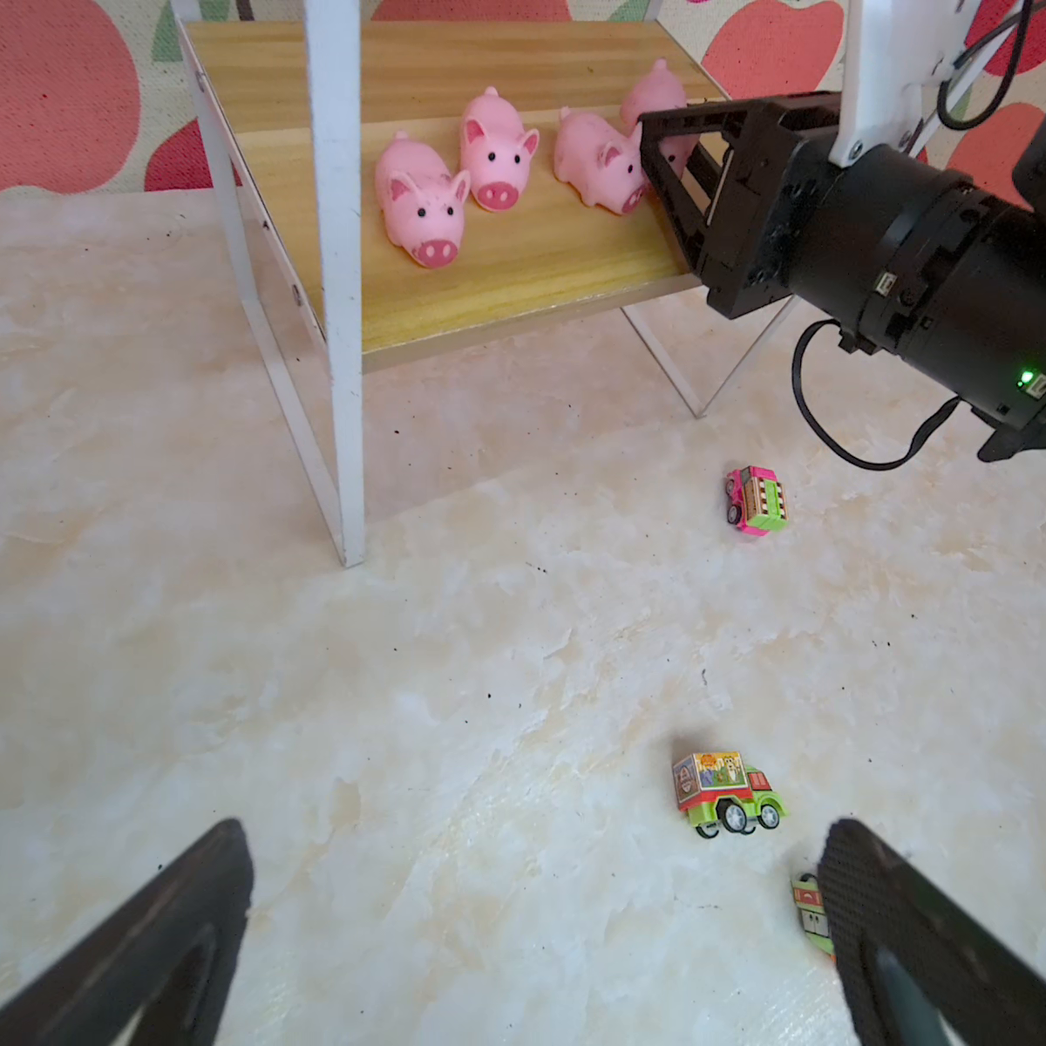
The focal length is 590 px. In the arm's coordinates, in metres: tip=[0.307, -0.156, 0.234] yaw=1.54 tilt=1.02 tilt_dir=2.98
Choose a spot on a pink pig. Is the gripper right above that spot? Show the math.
Pink pig: pixel (594, 154)
Going straight down, the gripper lands at: (439, 873)
Gap right in the picture: about 0.037 m
Gap up in the picture: about 0.258 m
Picture right, in the arm's axes = (cos(yaw), sin(yaw)) = (cos(1.54), sin(1.54)) = (0.031, 1.000)
Picture up, in the arm's axes = (-sin(yaw), cos(yaw)) = (-1.000, 0.031)
Move = gap right * picture right + gap up * picture up = 0.037 * (0.031, 1.000) + 0.258 * (-1.000, 0.031) = (-0.257, 0.045) m
New position = tip + move = (0.307, -0.156) + (-0.257, 0.045) = (0.050, -0.111) m
Distance to move = sqrt((-0.257)^2 + 0.045^2) = 0.261 m
Lined up (within 0.02 m)? 0.261 >= 0.02, so no
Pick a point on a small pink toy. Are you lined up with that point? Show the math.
Small pink toy: pixel (421, 193)
Going straight down, the gripper lands at: (439, 873)
Gap right in the picture: about -0.035 m
Gap up in the picture: about 0.203 m
Picture right, in the arm's axes = (cos(yaw), sin(yaw)) = (cos(1.54), sin(1.54)) = (0.031, 1.000)
Picture up, in the arm's axes = (-sin(yaw), cos(yaw)) = (-1.000, 0.031)
Move = gap right * picture right + gap up * picture up = -0.035 * (0.031, 1.000) + 0.203 * (-1.000, 0.031) = (-0.204, -0.029) m
New position = tip + move = (0.307, -0.156) + (-0.204, -0.029) = (0.103, -0.185) m
Distance to move = sqrt((-0.204)^2 + (-0.029)^2) = 0.206 m
Lined up (within 0.02 m)? 0.206 >= 0.02, so no
